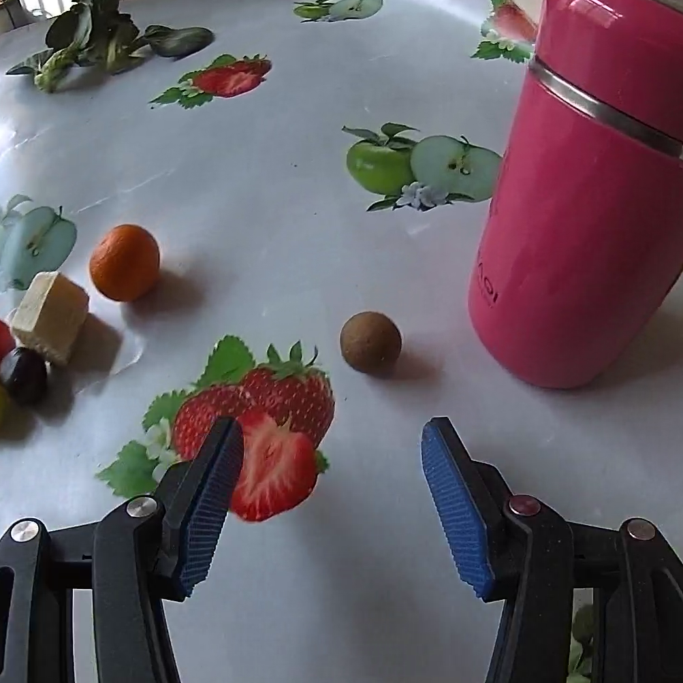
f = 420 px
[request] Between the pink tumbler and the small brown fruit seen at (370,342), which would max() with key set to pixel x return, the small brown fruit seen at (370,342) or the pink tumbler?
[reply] The pink tumbler
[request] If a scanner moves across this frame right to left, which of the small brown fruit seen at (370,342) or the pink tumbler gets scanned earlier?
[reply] The pink tumbler
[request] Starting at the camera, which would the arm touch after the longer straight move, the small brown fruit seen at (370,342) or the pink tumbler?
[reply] The small brown fruit
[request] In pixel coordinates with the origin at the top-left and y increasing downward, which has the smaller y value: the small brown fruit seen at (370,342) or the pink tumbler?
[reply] The pink tumbler
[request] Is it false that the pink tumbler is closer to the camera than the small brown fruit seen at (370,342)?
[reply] No
